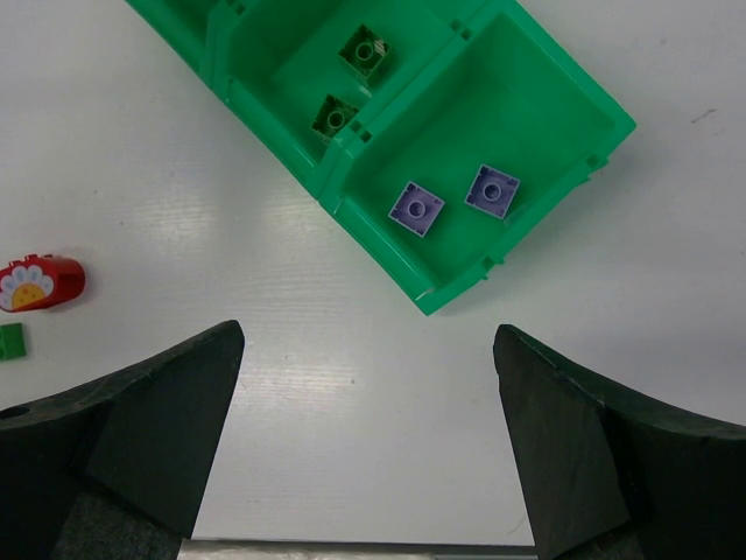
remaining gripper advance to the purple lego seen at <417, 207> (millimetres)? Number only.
183
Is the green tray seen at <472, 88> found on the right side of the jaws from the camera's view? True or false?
true
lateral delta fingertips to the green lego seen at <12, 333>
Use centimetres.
left by 33
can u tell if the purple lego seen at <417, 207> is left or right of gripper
right
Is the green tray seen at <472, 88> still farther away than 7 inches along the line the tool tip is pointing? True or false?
true
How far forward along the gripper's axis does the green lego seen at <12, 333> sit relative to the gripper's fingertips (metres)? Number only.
0.14
